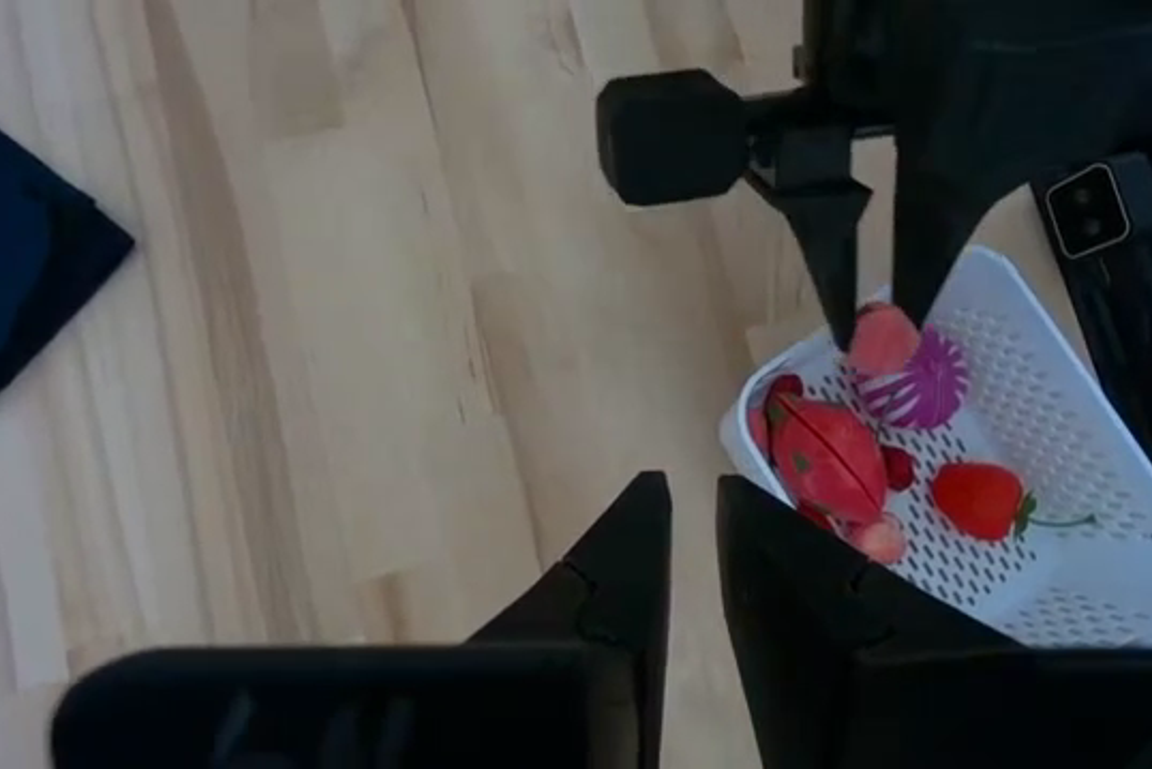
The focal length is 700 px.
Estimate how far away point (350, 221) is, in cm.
37.7
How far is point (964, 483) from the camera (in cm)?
36.2
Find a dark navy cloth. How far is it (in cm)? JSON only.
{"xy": [33, 247], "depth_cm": 33.7}
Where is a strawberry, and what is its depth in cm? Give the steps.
Position in the image: (983, 502)
Opposite edges: (991, 541), (1022, 485)
Size in pixels = √((1022 - 991)² + (541 - 485)²) = 64 px
Real size ≈ 3.3 cm
Depth = focal length × real size / size in pixels = 700 × 3.3 / 64 = 36.1 cm
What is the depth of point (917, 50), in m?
0.184
